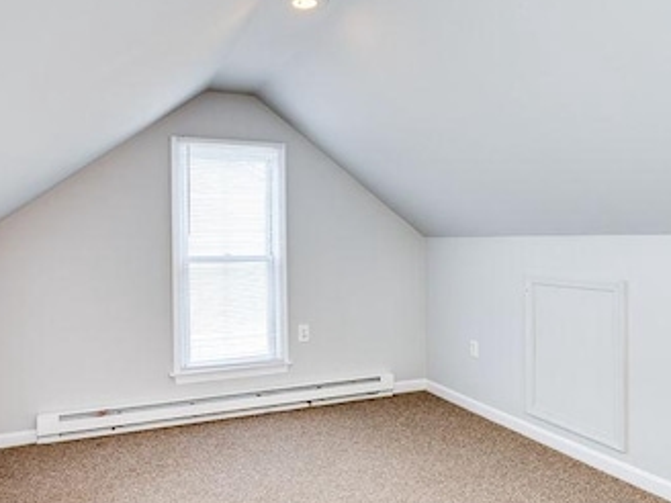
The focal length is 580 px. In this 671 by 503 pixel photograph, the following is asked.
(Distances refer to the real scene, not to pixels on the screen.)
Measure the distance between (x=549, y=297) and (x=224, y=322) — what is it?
1997 millimetres

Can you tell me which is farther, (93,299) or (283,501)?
(93,299)

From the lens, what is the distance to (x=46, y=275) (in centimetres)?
328

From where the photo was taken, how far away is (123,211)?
137 inches

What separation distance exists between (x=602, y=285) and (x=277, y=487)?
1.85m

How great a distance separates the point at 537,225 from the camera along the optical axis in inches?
126

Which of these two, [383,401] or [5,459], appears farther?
[383,401]

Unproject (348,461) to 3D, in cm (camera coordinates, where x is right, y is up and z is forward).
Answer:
(6, -109, 302)

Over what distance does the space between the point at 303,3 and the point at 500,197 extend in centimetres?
146

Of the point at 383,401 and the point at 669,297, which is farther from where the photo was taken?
the point at 383,401

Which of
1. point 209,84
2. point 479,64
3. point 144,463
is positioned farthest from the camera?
point 209,84

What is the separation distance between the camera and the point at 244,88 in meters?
3.65

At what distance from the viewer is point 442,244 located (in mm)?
4164

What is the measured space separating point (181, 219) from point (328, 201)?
1.04 meters

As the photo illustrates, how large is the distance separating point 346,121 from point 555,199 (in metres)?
1.24

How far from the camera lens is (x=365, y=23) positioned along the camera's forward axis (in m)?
2.45

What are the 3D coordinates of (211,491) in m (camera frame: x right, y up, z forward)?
(-0.57, -1.10, 2.65)

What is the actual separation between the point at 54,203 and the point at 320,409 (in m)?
2.12

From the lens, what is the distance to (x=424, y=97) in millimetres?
2658

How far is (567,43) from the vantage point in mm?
1898

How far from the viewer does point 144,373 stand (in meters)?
3.51

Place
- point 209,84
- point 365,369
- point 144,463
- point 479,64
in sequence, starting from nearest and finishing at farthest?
1. point 479,64
2. point 144,463
3. point 209,84
4. point 365,369

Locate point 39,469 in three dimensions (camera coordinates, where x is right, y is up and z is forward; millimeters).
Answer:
(-1501, -1102, 2883)
